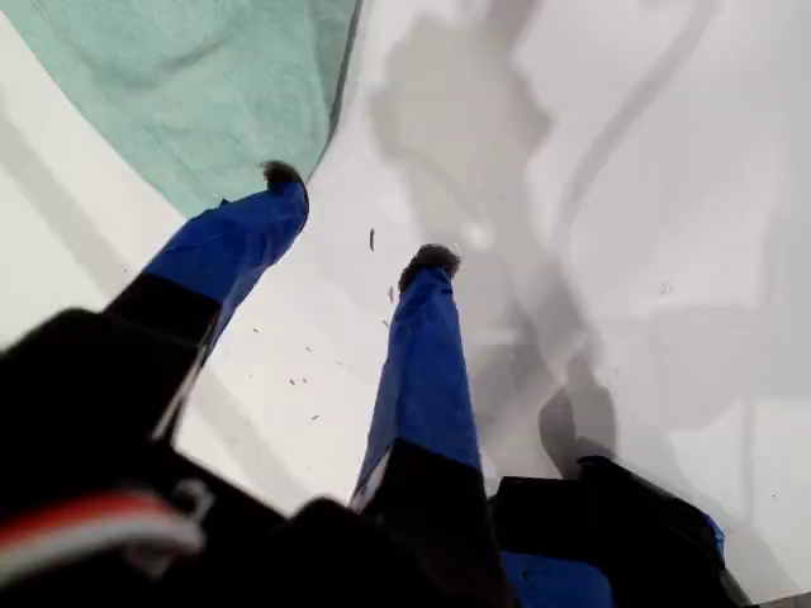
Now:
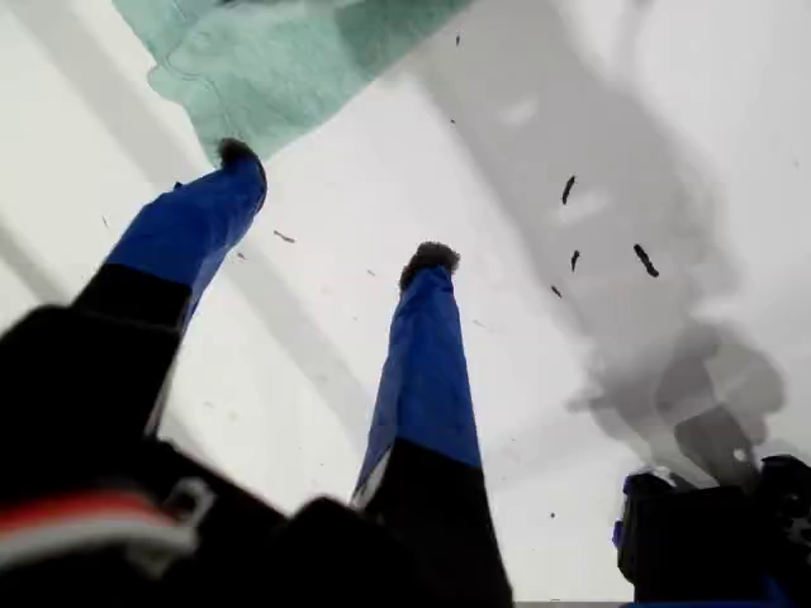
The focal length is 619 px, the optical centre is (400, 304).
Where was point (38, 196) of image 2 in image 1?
out of view
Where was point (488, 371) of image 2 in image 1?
[339, 389]
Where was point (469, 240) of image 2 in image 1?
[304, 274]
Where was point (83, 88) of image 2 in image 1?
[29, 202]
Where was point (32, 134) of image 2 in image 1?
out of view
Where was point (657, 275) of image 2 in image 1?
hidden
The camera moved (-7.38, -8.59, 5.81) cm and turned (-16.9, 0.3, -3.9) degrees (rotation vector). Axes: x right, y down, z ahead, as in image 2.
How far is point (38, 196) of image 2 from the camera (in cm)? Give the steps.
Same point in image 1: out of view, so can't triangulate
Depth ≈ 32.9 cm
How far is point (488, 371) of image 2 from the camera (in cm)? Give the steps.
Same point in image 1: (339, 389)
Lens distortion: small
Without the rotation = (339, 389) rotated by (16.9, -0.3, 3.9) degrees = (336, 201)
Disparity in y = 201 − 371 = -170 px
Pixels from centre = 201 − 304 = -103 px
Depth = (focal length × move down − pixels from centre × move ahead) ÷ disparity = (619 × (-8.59) − (-103) × 5.81) ÷ (-170) = (-5317.21 − (-598.43)) ÷ (-170) = -4718.78 ÷ (-170) = 27.8 cm
